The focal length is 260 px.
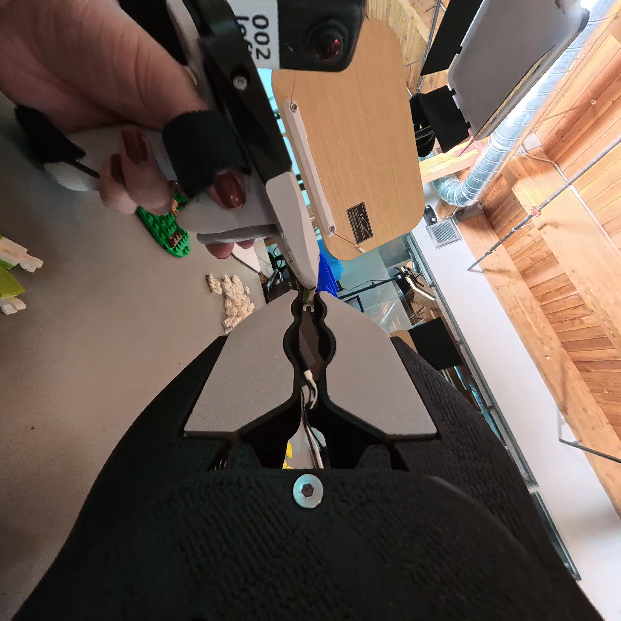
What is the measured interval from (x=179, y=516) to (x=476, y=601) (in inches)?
1.92

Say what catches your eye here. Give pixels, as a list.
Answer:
- lime brick [305, 295]

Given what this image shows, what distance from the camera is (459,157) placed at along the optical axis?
2807mm

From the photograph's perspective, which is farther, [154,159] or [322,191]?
[322,191]

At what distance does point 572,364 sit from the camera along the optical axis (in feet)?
10.819

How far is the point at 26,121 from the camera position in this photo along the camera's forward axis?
0.118m

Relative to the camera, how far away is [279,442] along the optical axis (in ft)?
0.241

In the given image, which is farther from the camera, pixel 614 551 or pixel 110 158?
pixel 614 551

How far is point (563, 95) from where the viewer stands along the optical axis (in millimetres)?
2303

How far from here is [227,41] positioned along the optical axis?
101 millimetres

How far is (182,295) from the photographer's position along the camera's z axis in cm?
22.3

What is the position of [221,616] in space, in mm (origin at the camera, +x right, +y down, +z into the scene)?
(-13, 43, 37)

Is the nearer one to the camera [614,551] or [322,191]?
[322,191]

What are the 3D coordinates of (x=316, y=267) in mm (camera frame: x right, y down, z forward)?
(3, -22, 135)

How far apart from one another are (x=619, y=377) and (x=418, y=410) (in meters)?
4.323

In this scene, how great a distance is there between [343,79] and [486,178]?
9.343 ft

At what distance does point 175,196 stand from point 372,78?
408mm

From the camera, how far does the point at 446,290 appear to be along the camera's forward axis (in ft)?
12.576
